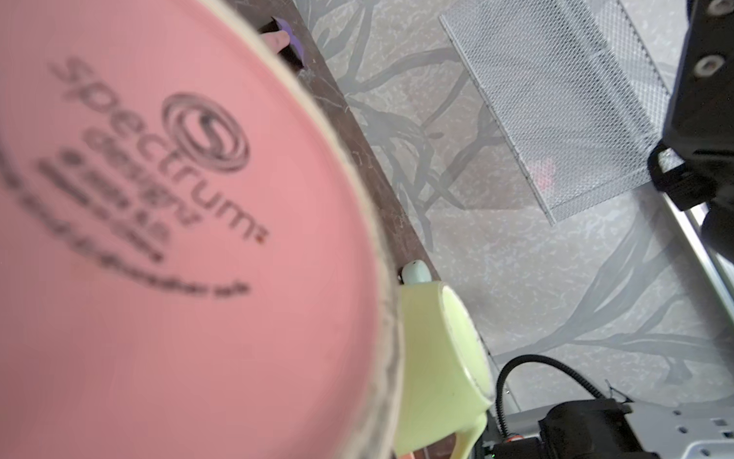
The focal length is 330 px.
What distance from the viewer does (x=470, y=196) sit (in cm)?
65.8

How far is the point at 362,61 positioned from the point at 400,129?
0.483 ft

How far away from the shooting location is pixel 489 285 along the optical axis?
2.239ft

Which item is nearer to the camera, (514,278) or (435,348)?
(435,348)

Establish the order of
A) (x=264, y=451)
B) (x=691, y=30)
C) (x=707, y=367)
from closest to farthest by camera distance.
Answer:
(x=264, y=451), (x=691, y=30), (x=707, y=367)

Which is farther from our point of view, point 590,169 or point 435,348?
point 590,169

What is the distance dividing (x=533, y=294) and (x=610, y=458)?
359mm

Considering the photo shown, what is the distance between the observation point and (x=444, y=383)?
0.148 metres

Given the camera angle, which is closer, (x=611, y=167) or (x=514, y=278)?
(x=611, y=167)

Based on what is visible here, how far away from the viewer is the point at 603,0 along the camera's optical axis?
54.6 centimetres

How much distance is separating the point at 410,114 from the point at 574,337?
0.500 meters

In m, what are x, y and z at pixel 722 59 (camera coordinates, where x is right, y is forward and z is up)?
(0.127, 0.133, 0.057)

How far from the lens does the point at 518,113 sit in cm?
58.6

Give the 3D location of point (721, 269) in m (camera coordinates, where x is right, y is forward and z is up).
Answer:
(0.532, 0.556, -0.056)

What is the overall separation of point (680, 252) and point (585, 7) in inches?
15.55

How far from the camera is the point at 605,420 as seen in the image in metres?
0.355

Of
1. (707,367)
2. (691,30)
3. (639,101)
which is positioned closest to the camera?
(691,30)

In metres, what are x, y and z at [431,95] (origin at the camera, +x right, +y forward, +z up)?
(0.119, 0.639, 0.237)

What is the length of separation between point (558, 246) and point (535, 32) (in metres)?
0.341

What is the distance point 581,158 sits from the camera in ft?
1.864

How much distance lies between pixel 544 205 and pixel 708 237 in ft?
0.824

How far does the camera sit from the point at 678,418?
13.29 inches

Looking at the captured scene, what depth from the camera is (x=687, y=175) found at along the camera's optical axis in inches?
9.17
